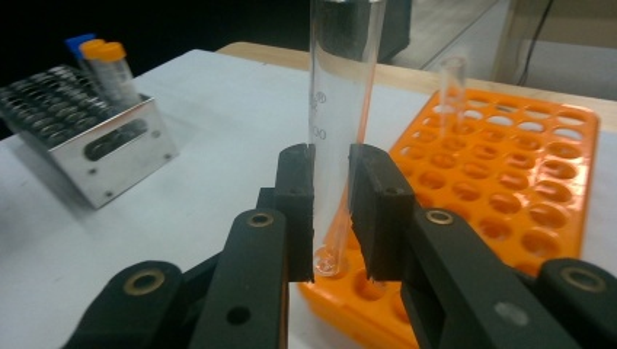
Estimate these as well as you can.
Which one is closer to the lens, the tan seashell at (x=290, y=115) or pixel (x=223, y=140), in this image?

can't see any tan seashell

